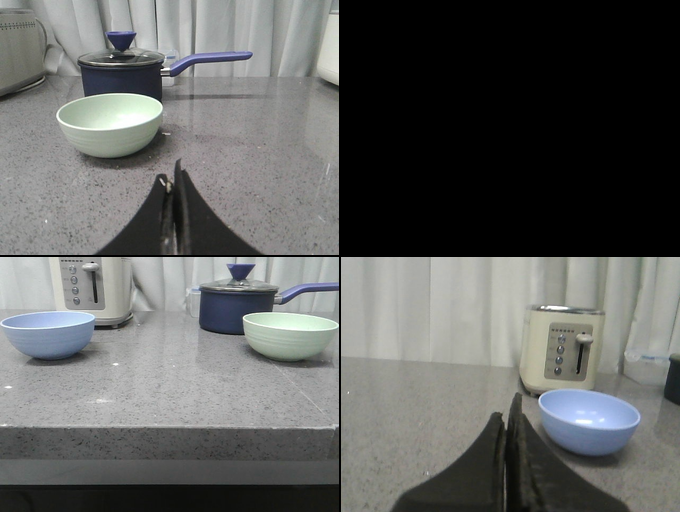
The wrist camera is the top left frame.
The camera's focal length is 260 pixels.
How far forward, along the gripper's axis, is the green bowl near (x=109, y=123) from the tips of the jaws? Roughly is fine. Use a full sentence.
Ignoring sideways offset, the green bowl near (x=109, y=123) is ahead of the fingertips along the gripper's axis by 11 inches.

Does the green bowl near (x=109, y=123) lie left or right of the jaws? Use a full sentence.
From the hand's current position, the green bowl near (x=109, y=123) is to the left.

